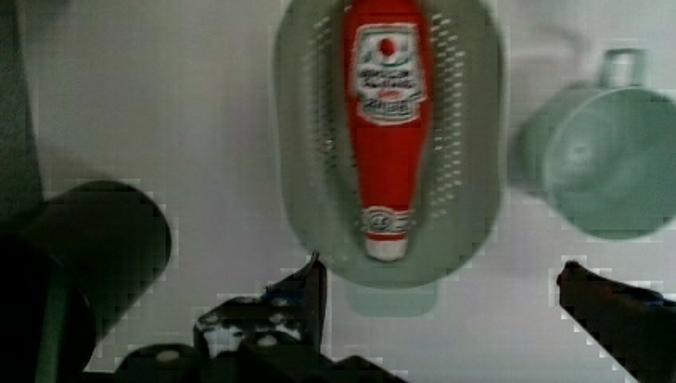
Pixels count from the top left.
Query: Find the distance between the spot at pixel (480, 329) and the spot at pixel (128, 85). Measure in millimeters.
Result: Just about 341 millimeters.
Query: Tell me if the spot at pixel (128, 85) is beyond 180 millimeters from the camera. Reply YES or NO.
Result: YES
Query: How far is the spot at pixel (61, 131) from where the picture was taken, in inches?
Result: Somewhere near 15.5 inches.
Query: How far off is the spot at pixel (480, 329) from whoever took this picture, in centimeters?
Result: Maybe 39.3 centimeters.
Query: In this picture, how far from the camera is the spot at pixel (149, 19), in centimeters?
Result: 38.7 centimeters or so.
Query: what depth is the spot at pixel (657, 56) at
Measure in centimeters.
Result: That's 36.2 centimeters.
